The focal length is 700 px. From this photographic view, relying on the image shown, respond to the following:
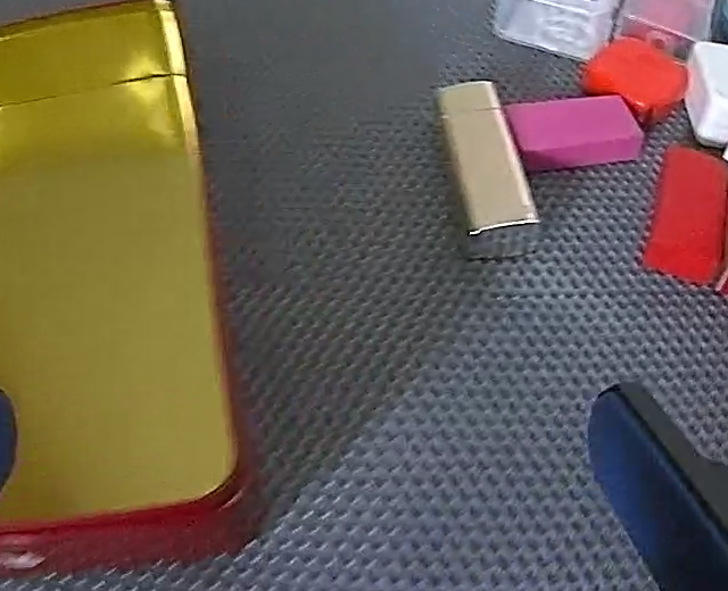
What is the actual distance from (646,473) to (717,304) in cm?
19.3

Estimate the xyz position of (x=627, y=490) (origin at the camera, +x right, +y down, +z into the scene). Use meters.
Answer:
(0.040, 0.031, 0.100)

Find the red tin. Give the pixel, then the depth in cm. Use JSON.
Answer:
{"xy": [6, 291], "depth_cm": 26.8}

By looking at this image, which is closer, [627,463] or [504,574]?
[627,463]

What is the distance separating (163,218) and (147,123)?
6.0cm

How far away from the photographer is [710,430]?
230 millimetres

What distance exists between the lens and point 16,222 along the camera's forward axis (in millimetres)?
287

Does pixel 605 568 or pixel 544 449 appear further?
pixel 544 449

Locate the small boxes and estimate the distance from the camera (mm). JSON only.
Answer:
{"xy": [654, 109], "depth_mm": 298}

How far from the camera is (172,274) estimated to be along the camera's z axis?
0.273m

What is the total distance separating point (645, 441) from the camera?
0.311 ft

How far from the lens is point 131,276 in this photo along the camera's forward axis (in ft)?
0.893

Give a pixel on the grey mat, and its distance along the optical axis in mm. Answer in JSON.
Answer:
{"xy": [381, 393], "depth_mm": 245}

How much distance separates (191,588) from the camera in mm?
208

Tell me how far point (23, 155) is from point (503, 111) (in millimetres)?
228

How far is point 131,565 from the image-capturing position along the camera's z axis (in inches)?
8.14

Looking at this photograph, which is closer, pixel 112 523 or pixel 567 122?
pixel 112 523

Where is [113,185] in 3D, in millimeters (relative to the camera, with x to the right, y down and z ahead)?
(-112, -47, 297)

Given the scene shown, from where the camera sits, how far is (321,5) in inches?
14.64

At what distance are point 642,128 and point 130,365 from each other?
24.9 centimetres
